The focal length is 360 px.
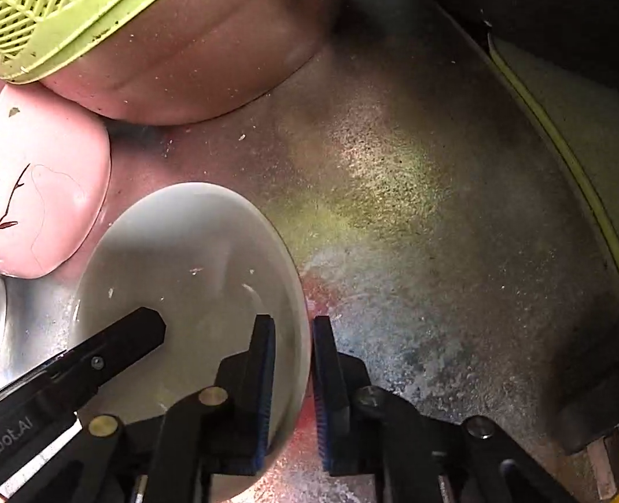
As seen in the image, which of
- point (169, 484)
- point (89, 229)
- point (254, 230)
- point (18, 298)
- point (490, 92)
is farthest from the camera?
point (18, 298)

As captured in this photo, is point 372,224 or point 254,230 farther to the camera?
point 372,224

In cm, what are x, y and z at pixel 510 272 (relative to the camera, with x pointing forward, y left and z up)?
(11.4, -7.3, -0.8)

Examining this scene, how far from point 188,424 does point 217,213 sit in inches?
2.86

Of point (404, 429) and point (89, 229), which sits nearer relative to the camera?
point (404, 429)

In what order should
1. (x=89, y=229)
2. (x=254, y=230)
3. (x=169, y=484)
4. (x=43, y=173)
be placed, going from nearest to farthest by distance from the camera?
(x=169, y=484)
(x=254, y=230)
(x=43, y=173)
(x=89, y=229)

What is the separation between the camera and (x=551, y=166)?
116 mm

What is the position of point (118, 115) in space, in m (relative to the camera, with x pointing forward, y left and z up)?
(0.177, 0.111, 0.080)

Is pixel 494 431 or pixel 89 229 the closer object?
pixel 494 431

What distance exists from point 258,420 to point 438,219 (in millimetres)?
98

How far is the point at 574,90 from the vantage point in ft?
0.366

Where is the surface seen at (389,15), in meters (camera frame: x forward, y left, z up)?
(0.174, -0.049, 0.139)

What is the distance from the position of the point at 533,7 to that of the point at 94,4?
0.159 m

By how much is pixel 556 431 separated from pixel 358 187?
126 millimetres

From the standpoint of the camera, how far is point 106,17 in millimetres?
92

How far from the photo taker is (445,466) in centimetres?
6.5

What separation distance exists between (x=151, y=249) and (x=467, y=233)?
4.91 inches

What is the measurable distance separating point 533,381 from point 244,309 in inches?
4.32

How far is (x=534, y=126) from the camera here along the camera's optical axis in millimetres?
123

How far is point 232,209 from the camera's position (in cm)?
11.0

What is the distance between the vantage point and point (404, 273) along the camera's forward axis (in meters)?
0.130

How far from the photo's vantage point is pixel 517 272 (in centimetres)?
11.3

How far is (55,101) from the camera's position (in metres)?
0.162
